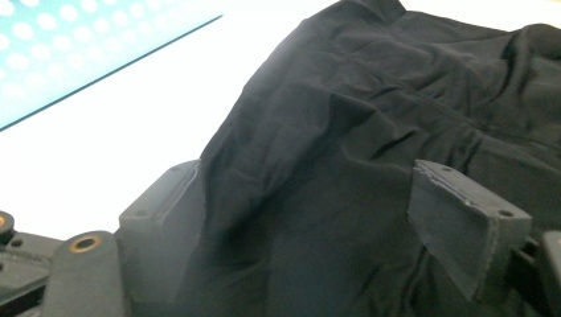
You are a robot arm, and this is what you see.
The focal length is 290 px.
- How far is the surface at (502,201) to the surface at (130,233)? Answer in a sentence.
- The distance of the surface at (502,201) from the surface at (130,233) is about 3 inches.
- Distance of the surface at (557,205) from the lens? Answer in a sentence.
- From the viewpoint of this photo, the surface at (557,205) is 5 inches away.
- In terms of distance from the camera, does the surface at (502,201) exceed the surface at (193,66)? Reply YES or NO.
- NO.
- How big is the depth gap between the surface at (480,66) and the surface at (130,233)? Answer in a sentence.
- The range offset of the surface at (480,66) beyond the surface at (130,233) is 5 inches.
- Say the depth of the surface at (304,82). Answer in a sentence.
- The camera sees the surface at (304,82) at a depth of 8 inches.
- Estimate depth: the surface at (356,264). Answer in a sentence.
- Measured from the camera, the surface at (356,264) is 5 inches away.
- Quick check: how far is the surface at (480,66) from the surface at (193,66)? Answer in a sentence.
- Between the surface at (480,66) and the surface at (193,66), the distance is 8 inches.
